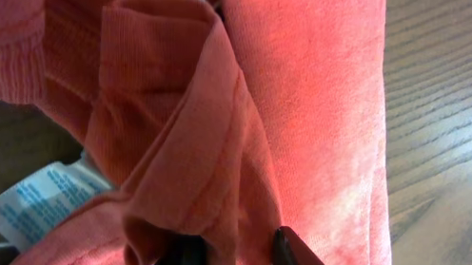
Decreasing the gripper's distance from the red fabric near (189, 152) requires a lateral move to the left.
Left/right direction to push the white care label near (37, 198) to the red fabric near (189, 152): right.
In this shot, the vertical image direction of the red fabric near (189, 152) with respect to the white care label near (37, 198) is up.
